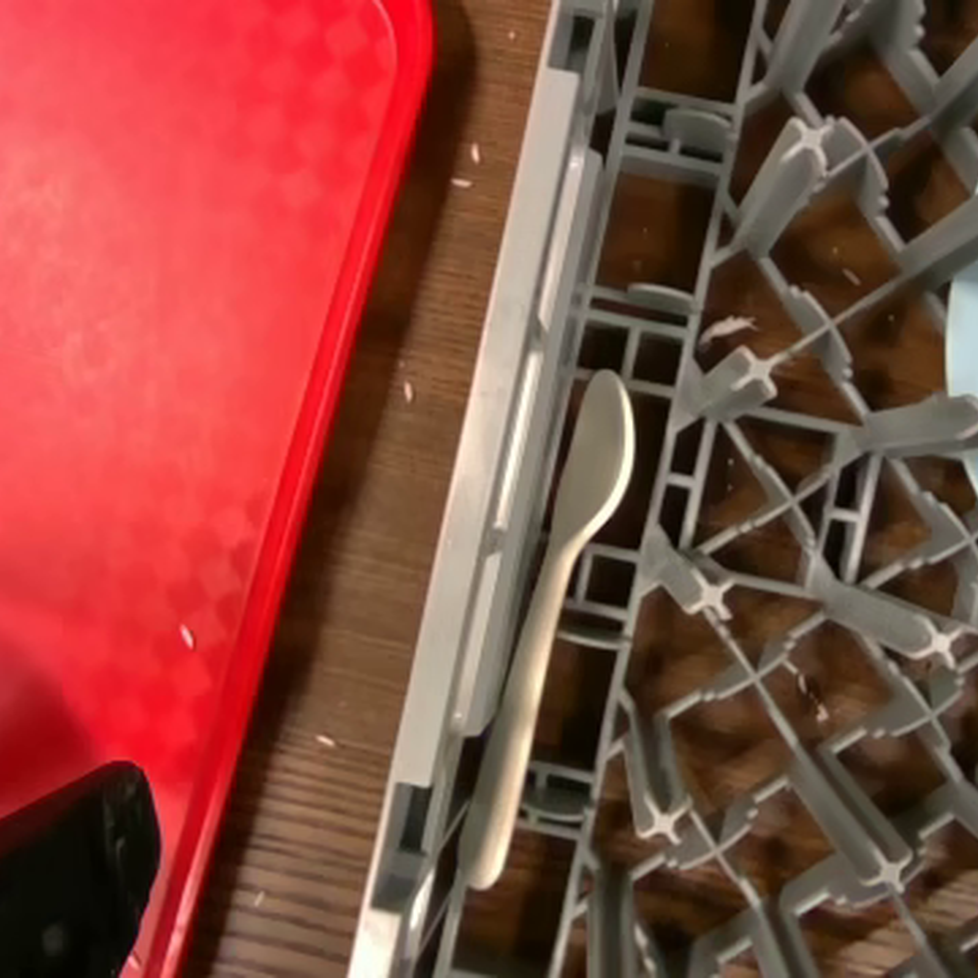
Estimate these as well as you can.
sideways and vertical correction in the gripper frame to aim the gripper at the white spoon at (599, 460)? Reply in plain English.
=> Aligning the claw with the white spoon at (599, 460) in gripper coordinates takes 0.6cm right and 3.2cm down.
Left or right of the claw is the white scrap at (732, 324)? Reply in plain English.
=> With the gripper as reference, the white scrap at (732, 324) sits to the right.
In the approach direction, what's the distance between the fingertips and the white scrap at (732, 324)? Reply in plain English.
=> The approach-axis offset between the TCP and the white scrap at (732, 324) is 21.1cm.
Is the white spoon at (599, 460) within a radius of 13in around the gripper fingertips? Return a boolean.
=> true
